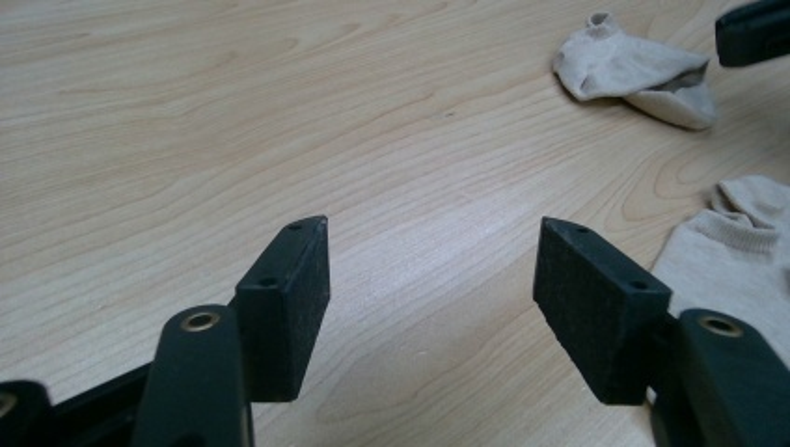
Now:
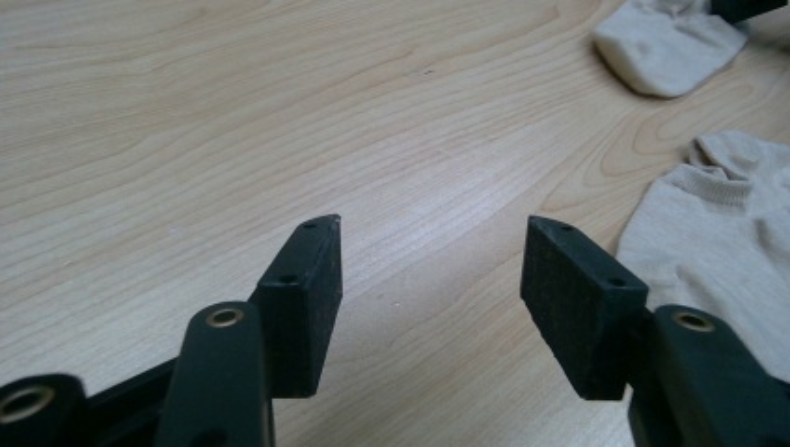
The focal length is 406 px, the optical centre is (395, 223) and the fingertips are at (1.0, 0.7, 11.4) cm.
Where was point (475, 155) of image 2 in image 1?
[496, 198]
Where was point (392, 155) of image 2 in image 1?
[415, 199]
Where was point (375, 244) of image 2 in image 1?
[399, 290]
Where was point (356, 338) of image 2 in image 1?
[381, 386]
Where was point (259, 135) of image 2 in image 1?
[286, 177]
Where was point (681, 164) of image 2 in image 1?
[704, 210]
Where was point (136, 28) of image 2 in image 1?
[171, 72]
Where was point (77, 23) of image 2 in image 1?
[117, 67]
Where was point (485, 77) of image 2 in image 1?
[505, 119]
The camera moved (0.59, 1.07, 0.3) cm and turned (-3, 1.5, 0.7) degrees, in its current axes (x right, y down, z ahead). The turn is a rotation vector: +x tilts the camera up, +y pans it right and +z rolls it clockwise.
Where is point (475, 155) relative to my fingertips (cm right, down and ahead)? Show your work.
Same point in image 1: (496, 198)
Lens distortion: small
Corrected for the turn = (496, 198) rotated by (3, -1.5, -0.7) degrees = (485, 176)
Shift in y = 176 - 155 = 21 px
Pixels from centre = 176 - 223 = -47 px
Depth = (focal length * move down - pixels from centre * move ahead) / shift = (406 * 1.07 - (-47) * 0.3) / 21 = (434.42 - (-14.1)) / 21 = 448.52 / 21 = 21.4 cm
Right of the camera = (x - centre x) * depth / focal length = (475 - 395) * 21.4 / 406 = 4.2 cm
Down from the camera = (y - centre y) * depth / focal length = (155 - 223) * 21.4 / 406 = -3.6 cm
From the fingertips = (right, down, depth) - fingertips = (4.2, -3.6, 21.4) - (1.0, 0.7, 11.4) = (3.2, -4.3, 10.0) cm
Is that point where the fingertips would close? no
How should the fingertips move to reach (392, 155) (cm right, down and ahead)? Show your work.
Same point in image 1: (415, 199)
Lens distortion: small
Corrected for the turn = (415, 199) rotated by (3, -1.5, -0.7) degrees = (404, 177)
Shift in y = 177 - 155 = 22 px
Pixels from centre = 177 - 223 = -46 px
Depth = (focal length * move down - pixels from centre * move ahead) / shift = (406 * 1.07 - (-46) * 0.3) / 22 = (434.42 - (-13.8)) / 22 = 448.22 / 22 = 20.4 cm
Right of the camera = (x - centre x) * depth / focal length = (392 - 395) * 20.4 / 406 = -0.2 cm
Down from the camera = (y - centre y) * depth / focal length = (155 - 223) * 20.4 / 406 = -3.4 cm
From the fingertips = (right, down, depth) - fingertips = (-0.2, -3.4, 20.4) - (1.0, 0.7, 11.4) = (-1.2, -4.1, 9.0) cm
Is that point where the fingertips would close? no
